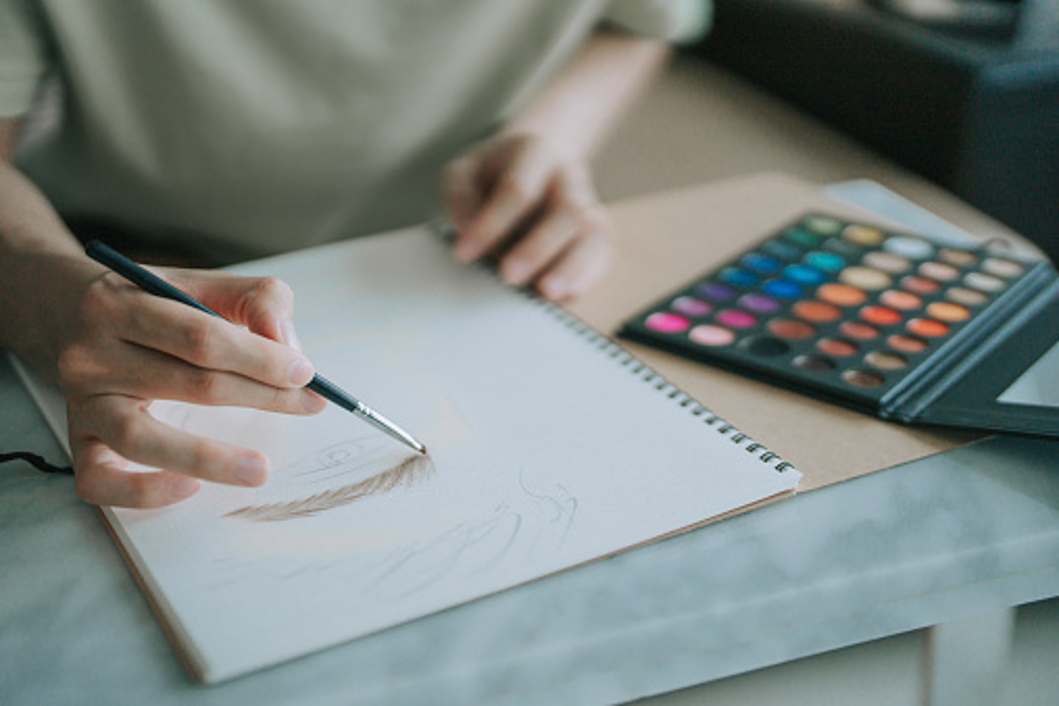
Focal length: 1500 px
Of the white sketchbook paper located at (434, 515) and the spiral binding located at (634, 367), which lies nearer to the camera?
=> That would be the white sketchbook paper.
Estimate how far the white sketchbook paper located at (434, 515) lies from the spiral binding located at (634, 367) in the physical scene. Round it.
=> Around 5 in, point to point.
